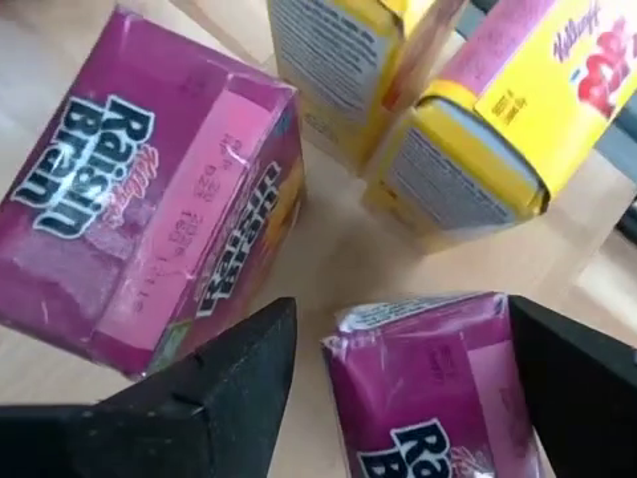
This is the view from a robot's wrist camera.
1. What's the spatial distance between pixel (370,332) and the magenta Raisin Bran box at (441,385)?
1.7 cm
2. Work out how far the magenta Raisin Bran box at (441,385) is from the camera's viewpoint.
8.3 cm
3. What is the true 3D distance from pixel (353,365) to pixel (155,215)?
4.7 cm
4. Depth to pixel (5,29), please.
37.6 cm
